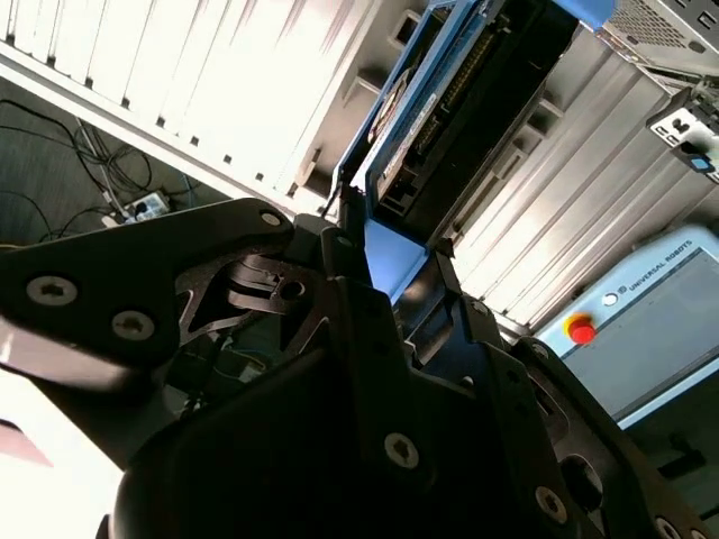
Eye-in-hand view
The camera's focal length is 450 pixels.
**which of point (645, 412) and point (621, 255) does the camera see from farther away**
Point (645, 412).

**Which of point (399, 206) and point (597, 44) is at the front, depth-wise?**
Point (399, 206).

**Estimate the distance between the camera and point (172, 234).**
~88 millimeters.

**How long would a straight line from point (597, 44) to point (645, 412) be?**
~501 millimeters.

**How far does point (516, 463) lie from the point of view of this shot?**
~74 millimeters.

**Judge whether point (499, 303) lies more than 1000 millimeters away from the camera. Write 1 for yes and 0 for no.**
0

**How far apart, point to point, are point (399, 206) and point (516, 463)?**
~85 millimeters.

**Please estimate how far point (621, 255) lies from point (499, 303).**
~156 millimeters.

